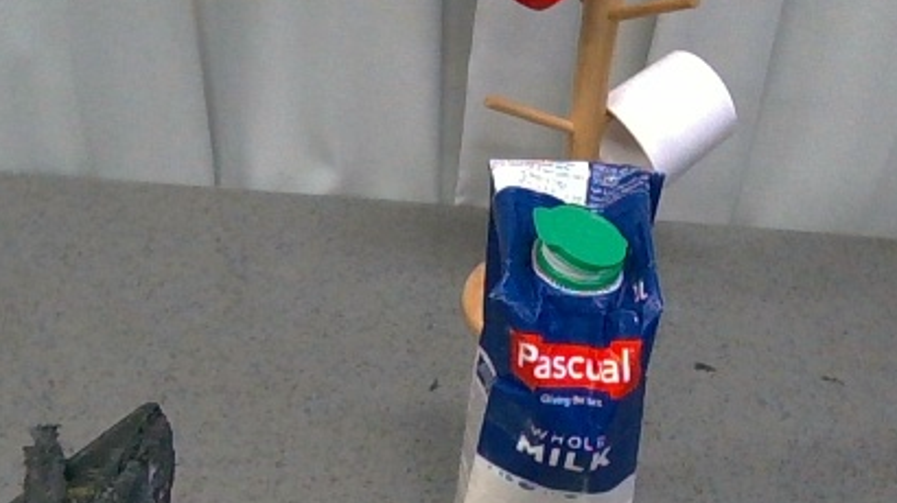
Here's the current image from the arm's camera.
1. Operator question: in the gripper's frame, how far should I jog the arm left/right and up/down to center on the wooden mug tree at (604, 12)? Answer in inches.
Right by 2.9 in and down by 1.7 in
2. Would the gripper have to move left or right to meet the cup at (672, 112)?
Right
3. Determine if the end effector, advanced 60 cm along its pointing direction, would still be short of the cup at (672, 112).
No
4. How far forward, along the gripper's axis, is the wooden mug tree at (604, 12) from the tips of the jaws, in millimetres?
402 mm
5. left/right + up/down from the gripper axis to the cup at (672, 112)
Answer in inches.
Right by 4.7 in and down by 4.1 in
